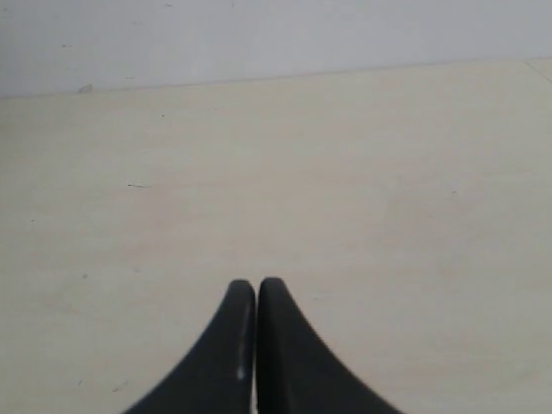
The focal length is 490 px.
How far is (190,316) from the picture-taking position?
344 millimetres

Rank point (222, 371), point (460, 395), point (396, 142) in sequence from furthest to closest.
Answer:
point (396, 142), point (460, 395), point (222, 371)

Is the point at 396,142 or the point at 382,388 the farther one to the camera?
the point at 396,142

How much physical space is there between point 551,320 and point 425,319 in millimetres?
79

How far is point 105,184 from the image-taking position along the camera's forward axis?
48.0cm

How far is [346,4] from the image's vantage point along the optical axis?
61.7 centimetres

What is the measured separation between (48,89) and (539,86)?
25.09 inches

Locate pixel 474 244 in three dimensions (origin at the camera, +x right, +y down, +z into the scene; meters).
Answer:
(0.154, 0.029, 0.391)

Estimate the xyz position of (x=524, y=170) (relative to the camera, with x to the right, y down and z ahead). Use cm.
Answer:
(23.1, -3.4, 46.8)

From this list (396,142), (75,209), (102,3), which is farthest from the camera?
(102,3)

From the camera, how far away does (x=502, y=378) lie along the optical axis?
0.299 m

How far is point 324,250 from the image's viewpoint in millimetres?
392

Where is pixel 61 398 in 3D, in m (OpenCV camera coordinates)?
(-0.129, 0.114, 0.298)

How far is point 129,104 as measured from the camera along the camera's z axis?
62.6 centimetres

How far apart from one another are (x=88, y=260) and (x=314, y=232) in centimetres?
18.5

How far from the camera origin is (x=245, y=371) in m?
0.080

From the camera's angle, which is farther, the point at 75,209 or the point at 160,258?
the point at 75,209

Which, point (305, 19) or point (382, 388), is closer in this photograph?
point (382, 388)

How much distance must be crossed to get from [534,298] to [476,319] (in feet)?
0.155

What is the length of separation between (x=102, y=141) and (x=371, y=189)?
12.08 inches

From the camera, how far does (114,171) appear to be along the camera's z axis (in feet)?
1.634

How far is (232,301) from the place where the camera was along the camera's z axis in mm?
104

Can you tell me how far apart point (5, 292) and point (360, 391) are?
369mm
